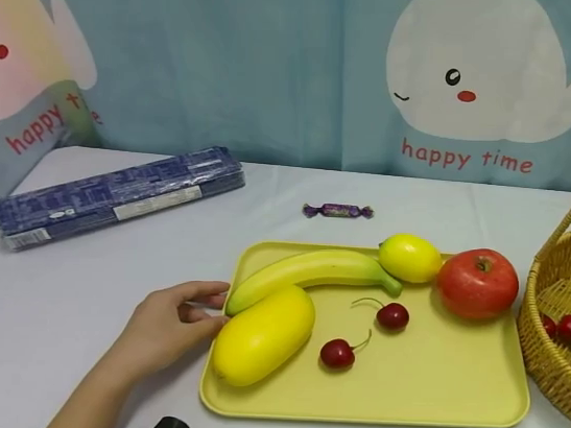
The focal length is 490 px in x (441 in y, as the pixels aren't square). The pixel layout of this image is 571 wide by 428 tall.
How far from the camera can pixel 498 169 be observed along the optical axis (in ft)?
2.093

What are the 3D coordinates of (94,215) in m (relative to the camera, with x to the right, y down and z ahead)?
(-0.208, 0.004, 0.607)

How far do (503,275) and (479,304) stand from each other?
0.132ft

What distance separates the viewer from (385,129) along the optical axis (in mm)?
643

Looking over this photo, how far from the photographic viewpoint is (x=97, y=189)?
62.3 centimetres

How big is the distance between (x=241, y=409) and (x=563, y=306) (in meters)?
0.357

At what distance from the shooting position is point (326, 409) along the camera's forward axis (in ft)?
1.401

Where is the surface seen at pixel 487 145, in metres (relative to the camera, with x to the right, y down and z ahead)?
(0.266, -0.103, 0.612)

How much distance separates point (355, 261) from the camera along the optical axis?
51.3 cm

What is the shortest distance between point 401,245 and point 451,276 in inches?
3.04

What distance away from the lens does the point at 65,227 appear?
1.971 feet

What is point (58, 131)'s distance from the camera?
74.9 cm

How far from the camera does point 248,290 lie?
51.1 centimetres

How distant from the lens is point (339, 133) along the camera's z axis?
2.153 ft

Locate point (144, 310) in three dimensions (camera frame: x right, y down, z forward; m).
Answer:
(-0.119, 0.094, 0.457)
